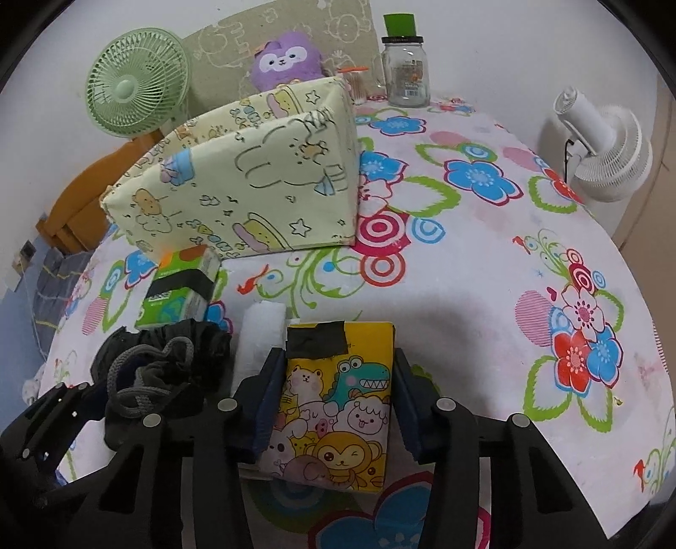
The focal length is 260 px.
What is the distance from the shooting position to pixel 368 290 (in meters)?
0.158

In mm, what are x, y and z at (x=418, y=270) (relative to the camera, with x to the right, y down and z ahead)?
(52, -12, 159)

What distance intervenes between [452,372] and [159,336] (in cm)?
16.9

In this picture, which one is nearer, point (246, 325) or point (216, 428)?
point (216, 428)

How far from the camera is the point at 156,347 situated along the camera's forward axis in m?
0.123

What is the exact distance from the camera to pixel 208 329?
135mm

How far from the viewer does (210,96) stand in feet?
1.400

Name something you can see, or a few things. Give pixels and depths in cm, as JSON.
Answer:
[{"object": "white roll", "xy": [262, 338], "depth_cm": 13.3}, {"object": "yellow cartoon tissue pack", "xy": [338, 405], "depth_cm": 9.6}]

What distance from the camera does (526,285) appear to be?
0.135 meters

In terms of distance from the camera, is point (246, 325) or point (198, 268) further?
point (198, 268)

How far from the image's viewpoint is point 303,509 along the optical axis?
0.090 metres

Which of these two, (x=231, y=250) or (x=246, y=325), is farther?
(x=231, y=250)

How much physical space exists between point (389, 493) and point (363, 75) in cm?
54.7

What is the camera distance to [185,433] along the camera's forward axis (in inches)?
2.44

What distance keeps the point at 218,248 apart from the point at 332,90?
0.472ft

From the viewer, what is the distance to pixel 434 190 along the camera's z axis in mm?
204

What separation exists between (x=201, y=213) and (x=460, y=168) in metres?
0.237

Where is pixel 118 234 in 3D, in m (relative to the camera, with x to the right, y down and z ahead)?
(-0.365, -0.093, 0.315)
